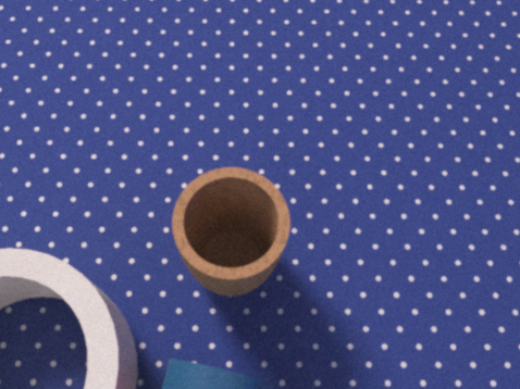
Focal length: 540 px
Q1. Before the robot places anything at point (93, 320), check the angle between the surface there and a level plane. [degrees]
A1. About 0°.

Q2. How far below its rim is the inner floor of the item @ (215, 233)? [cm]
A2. About 6.2 cm.

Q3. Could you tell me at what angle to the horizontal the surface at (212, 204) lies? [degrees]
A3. About 87°.

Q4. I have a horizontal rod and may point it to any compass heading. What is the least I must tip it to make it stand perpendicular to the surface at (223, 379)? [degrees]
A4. About 84°.

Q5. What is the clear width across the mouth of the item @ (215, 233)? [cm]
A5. About 3.9 cm.

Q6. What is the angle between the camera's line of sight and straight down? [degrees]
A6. About 21°.

